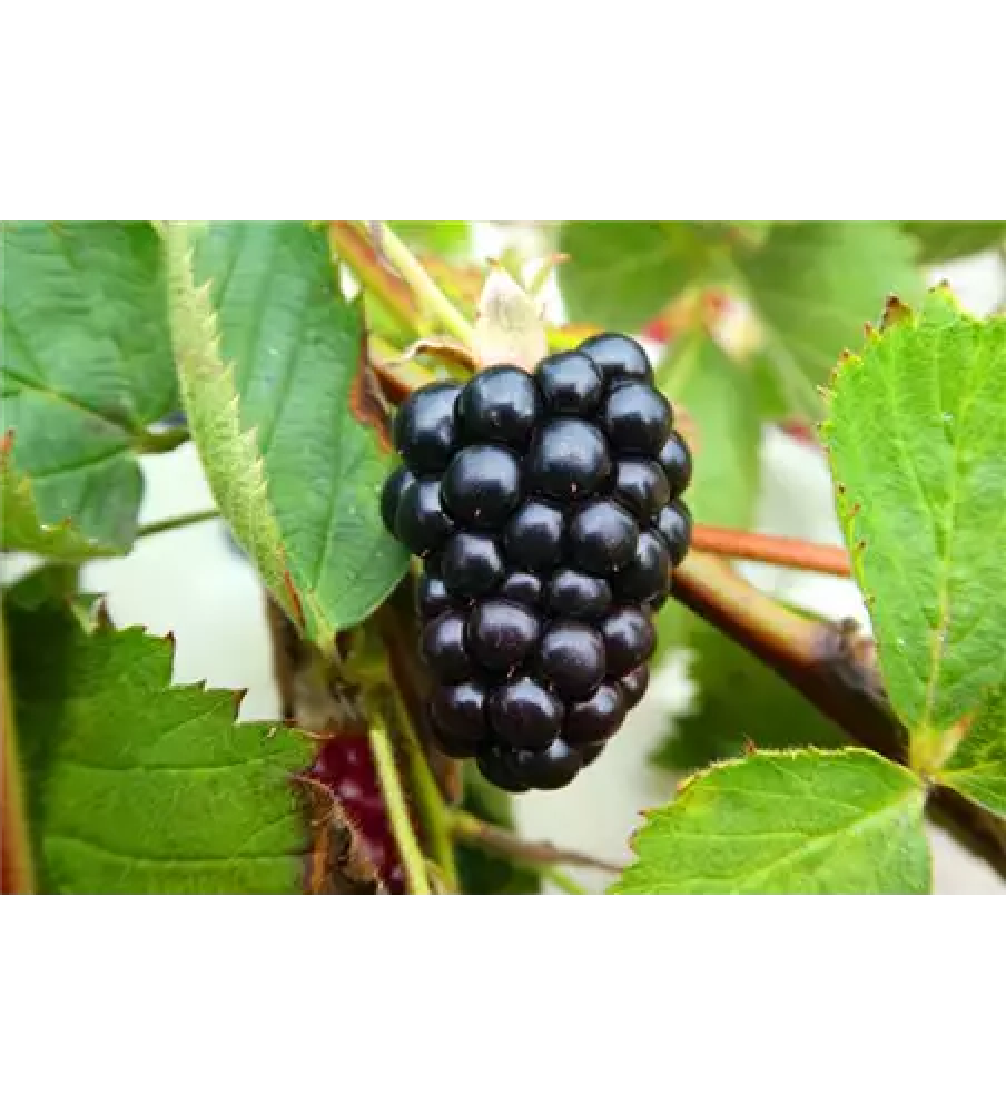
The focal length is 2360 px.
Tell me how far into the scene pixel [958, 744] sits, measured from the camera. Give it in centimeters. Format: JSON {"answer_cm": 16.3}
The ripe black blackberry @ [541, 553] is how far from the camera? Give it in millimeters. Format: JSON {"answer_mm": 155}
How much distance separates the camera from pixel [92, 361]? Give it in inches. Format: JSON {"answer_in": 7.3}
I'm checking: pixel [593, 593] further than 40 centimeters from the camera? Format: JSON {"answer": false}
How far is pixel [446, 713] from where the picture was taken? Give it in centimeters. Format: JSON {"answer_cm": 15.9}
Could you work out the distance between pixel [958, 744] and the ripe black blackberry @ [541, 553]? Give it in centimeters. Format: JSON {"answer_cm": 3.3}
